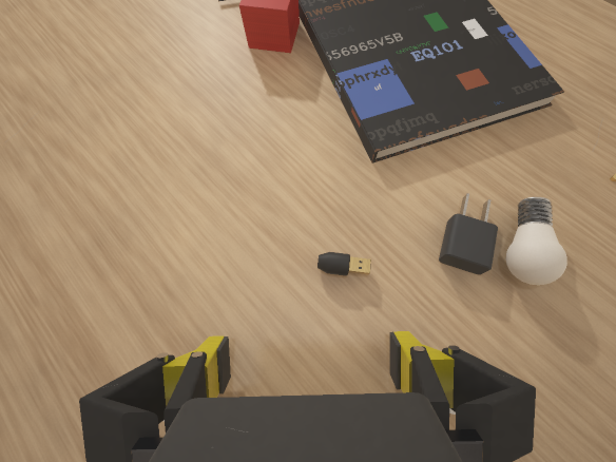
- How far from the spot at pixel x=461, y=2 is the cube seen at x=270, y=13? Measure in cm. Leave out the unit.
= 15.2
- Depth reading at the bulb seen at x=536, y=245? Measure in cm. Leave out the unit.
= 16.7
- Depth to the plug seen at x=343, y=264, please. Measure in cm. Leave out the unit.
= 18.0
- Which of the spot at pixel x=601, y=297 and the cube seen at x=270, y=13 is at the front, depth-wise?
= spot at pixel x=601, y=297
